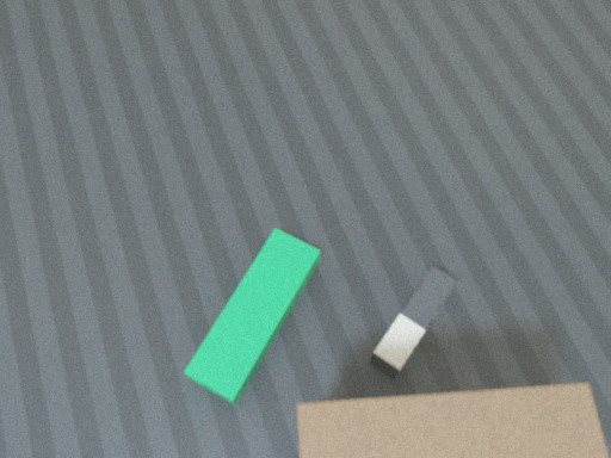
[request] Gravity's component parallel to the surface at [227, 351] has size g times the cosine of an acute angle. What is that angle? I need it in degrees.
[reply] 90
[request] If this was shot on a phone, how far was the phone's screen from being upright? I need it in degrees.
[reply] 65
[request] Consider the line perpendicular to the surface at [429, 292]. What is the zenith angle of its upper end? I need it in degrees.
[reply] 0
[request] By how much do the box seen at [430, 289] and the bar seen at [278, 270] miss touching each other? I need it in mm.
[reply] 48
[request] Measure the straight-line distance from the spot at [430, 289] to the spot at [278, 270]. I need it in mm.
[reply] 77
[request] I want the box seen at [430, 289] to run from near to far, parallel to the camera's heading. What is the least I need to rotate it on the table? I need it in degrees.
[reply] 36
